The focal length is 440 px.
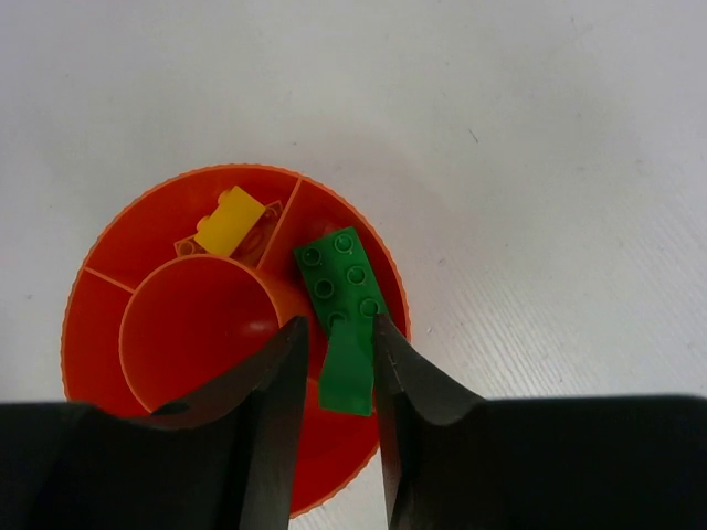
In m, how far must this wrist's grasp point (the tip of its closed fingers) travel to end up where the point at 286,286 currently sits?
0.044

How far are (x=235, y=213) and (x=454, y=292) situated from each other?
137 millimetres

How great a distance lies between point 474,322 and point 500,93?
145 mm

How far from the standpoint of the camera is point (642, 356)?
0.805 ft

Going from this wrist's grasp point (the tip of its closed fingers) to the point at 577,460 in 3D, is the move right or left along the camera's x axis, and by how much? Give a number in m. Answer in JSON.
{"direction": "right", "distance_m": 0.021}

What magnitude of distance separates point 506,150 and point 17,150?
0.338 metres

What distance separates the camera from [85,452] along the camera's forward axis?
3.3cm

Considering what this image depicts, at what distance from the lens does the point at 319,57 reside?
29.0cm

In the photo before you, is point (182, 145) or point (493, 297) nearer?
point (493, 297)

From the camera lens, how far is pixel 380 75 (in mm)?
284

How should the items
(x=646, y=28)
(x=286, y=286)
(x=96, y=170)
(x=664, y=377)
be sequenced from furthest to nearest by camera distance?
(x=96, y=170) → (x=646, y=28) → (x=664, y=377) → (x=286, y=286)

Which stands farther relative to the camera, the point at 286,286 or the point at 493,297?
the point at 493,297

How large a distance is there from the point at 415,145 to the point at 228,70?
0.458 feet

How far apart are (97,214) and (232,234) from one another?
0.159m

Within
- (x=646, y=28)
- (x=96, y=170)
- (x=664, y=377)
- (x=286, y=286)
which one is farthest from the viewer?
(x=96, y=170)

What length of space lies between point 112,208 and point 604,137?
32.1 cm

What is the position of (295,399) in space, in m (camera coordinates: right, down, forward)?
(-0.016, 0.035, 0.116)

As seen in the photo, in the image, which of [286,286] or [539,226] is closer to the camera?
[286,286]

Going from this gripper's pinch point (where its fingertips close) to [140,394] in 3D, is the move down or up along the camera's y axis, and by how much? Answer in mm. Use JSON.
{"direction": "down", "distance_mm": 26}

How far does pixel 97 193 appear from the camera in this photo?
29.7cm

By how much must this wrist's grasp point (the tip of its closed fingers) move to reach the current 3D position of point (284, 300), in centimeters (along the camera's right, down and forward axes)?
(-2.1, -0.7, 1.3)

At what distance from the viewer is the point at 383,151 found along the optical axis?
27.7 cm

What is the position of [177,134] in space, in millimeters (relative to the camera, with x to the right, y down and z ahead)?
(-121, -91, 295)

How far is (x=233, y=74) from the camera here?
296mm

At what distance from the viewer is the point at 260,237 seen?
7.75 inches

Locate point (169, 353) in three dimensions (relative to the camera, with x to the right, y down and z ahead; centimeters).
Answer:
(-7.6, 3.5, 17.8)

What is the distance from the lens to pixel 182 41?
30.4 cm
